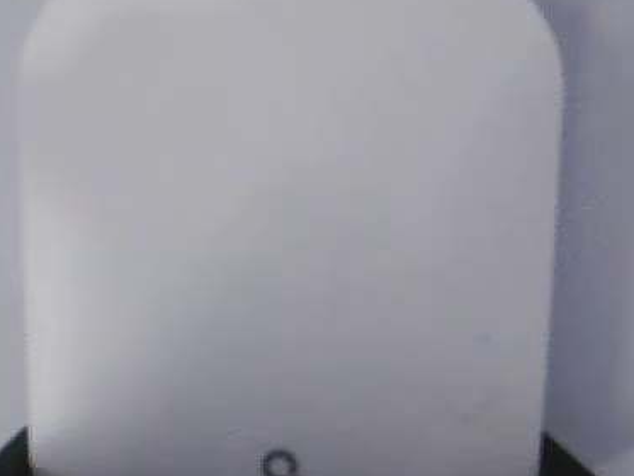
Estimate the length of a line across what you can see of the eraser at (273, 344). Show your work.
Physical size ≈ 6.0 cm
Edges: (28, 344), (546, 344)
Apparent size = 546 − 28 = 518 px
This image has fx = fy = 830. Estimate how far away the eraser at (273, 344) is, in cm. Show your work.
Depth = focal length × physical size ÷ apparent size = 830 × 6.0 ÷ 518 = 9.6 cm
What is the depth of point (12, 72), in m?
0.122
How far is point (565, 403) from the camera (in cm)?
12.2
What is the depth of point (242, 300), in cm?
9.6
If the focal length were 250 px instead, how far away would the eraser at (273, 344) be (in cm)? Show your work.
Depth = focal length × physical size ÷ apparent size = 250 × 6.0 ÷ 518 = 2.9 cm
